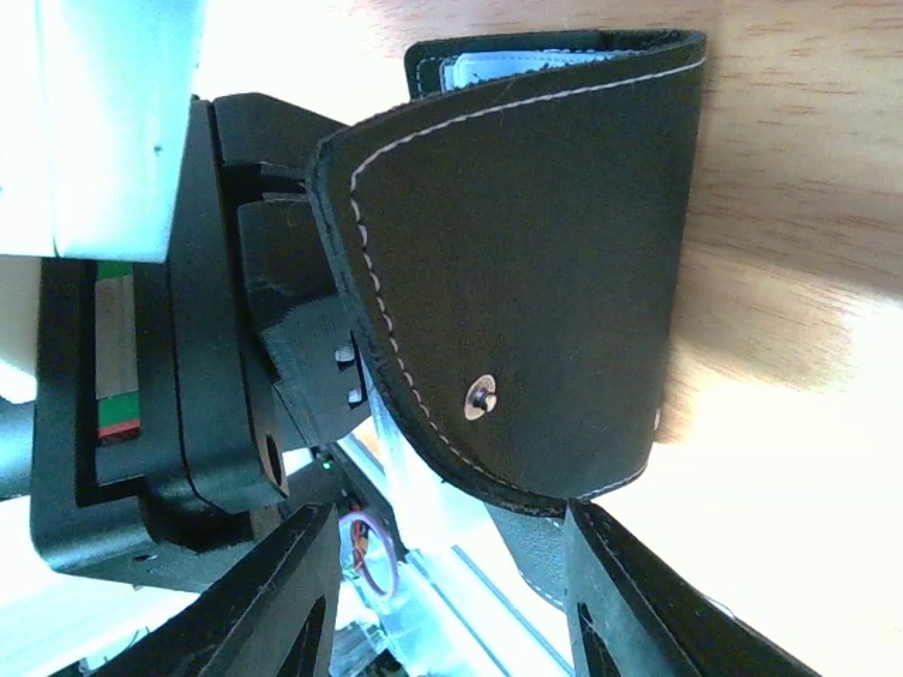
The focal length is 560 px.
The end effector points straight at the silver snap at <481, 401> after shifting 0 inches to the right and 1 inch up.
To touch the black cover at <500, 217>, the robot must shift its gripper 0 inches to the right, 2 inches up and 0 inches forward.
